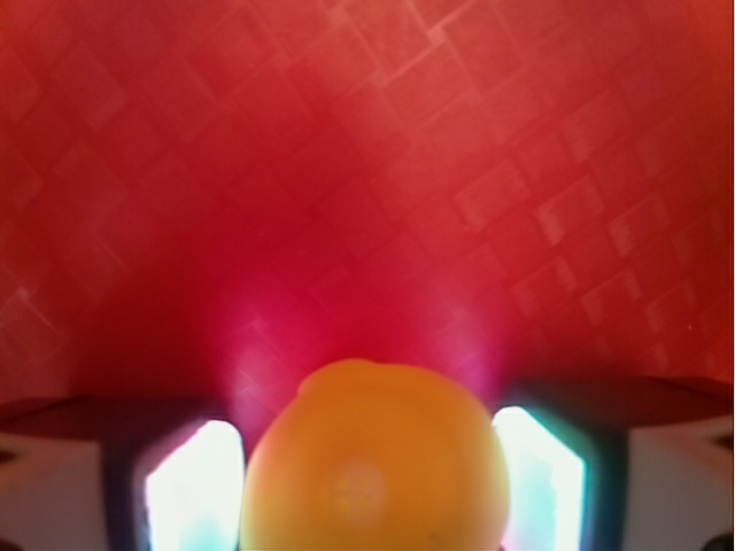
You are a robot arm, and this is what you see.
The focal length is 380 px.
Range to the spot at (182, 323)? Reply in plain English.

Seen from the camera, the spot at (182, 323) lies at a depth of 5.4 cm.

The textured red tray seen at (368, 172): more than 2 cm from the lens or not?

yes

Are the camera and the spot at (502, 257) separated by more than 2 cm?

yes

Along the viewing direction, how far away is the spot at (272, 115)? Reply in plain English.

Seen from the camera, the spot at (272, 115) lies at a depth of 4.6 cm.

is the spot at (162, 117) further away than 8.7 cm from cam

no

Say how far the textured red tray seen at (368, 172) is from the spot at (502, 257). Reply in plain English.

The distance from the textured red tray seen at (368, 172) to the spot at (502, 257) is 2.3 cm.

